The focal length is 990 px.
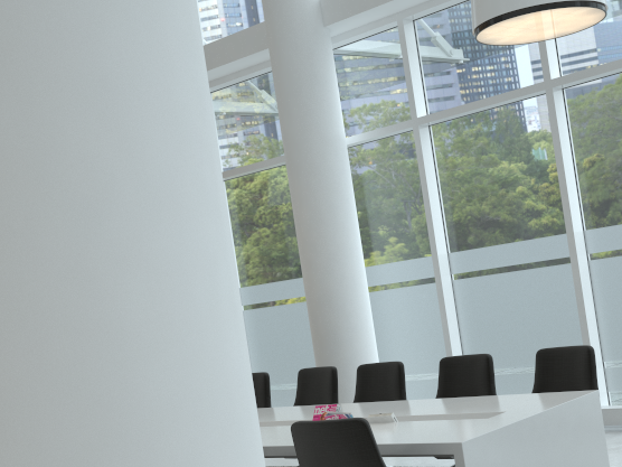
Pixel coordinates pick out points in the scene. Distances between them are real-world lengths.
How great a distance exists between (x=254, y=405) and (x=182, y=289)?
0.33m

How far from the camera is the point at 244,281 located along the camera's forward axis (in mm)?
12162

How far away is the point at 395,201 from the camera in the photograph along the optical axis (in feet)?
34.6

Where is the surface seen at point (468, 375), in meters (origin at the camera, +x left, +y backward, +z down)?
(-1.15, -7.19, 1.04)

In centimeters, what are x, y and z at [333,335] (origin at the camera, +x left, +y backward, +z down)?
(-23, -1005, 103)

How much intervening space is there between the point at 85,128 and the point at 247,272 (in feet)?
33.9

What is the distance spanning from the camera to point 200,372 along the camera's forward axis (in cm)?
187

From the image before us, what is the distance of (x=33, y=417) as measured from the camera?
176cm

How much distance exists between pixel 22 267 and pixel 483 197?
8.28m

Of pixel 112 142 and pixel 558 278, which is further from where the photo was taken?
pixel 558 278

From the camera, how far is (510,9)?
20.0ft

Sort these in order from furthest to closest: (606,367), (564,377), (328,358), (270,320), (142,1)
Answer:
(270,320), (328,358), (606,367), (564,377), (142,1)

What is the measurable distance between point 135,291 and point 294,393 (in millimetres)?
10044

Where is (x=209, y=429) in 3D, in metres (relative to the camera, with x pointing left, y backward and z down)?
(0.19, -1.87, 0.37)

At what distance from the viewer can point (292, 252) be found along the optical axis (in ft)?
38.1

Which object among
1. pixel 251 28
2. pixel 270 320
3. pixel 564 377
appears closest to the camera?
pixel 564 377

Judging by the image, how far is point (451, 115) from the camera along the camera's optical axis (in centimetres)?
976

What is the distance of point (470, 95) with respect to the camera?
9.80 meters

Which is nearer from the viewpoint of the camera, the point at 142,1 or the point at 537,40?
the point at 142,1

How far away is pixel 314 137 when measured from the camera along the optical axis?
10.1 metres

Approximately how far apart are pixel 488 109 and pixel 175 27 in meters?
7.97

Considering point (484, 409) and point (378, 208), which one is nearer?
point (484, 409)

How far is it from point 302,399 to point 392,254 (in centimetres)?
269
